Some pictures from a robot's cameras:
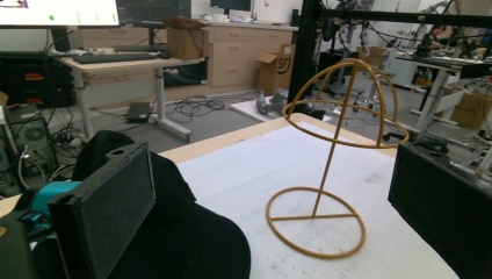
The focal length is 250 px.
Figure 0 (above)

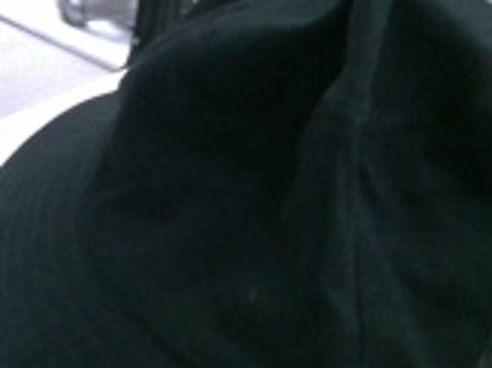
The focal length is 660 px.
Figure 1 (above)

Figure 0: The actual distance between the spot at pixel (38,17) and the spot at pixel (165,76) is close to 1.44 m.
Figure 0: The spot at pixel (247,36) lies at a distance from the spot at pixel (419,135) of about 2.17 m.
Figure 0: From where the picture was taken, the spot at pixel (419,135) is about 2.22 m away.
